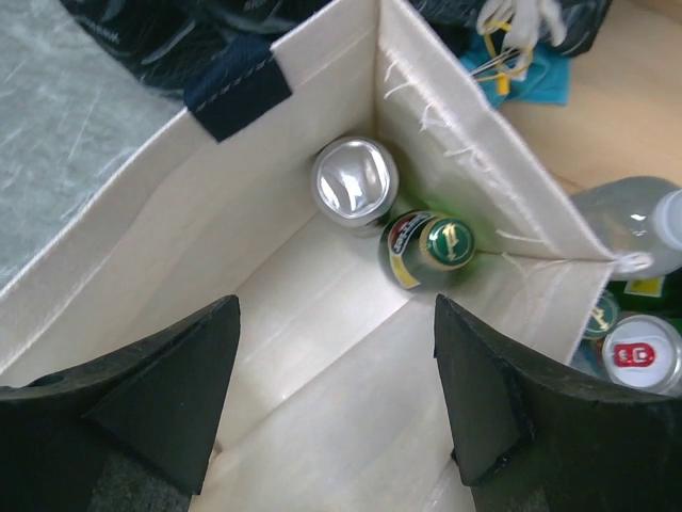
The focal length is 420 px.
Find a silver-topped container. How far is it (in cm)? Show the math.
Location: (354, 170)
Edges: (312, 186), (398, 186)
Span in pixels = 398 - 312 = 86 px
True span ~ 5.3 cm
Depth = focal length * true span / span in pixels = 420 * 5.3 / 86 = 25.9 cm
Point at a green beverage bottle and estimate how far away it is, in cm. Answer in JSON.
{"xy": [424, 245], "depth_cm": 22.2}
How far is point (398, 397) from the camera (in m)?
0.299
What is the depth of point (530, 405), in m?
0.067
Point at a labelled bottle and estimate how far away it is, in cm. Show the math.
Location: (633, 213)
Edges: (622, 179), (651, 277)
Span in pixels = sqrt((651 - 622)**2 + (277 - 179)**2) = 102 px
True span ~ 5.9 cm
Depth = focal length * true span / span in pixels = 420 * 5.9 / 102 = 24.3 cm
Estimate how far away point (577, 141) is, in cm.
39.9
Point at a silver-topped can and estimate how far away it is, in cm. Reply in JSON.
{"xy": [643, 349], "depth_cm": 26.3}
